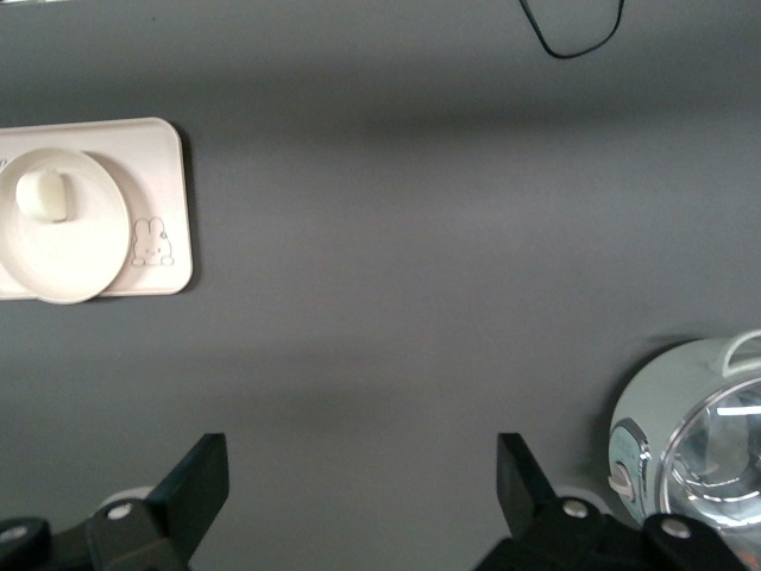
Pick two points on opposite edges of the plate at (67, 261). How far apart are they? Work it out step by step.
Actual size ≈ 20.1 cm
Edge pixels: (65, 149), (65, 302)
Size in the image = 302 − 149 = 153 px
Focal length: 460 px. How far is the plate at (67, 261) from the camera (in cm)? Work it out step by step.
Depth = focal length × actual size / size in the image = 460 × 20.1 / 153 = 60.4 cm
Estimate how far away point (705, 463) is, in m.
0.534
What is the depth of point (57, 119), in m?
0.593
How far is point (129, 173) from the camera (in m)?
0.592
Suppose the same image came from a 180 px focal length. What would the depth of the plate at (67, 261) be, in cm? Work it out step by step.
Depth = focal length × actual size / size in the image = 180 × 20.1 / 153 = 23.6 cm
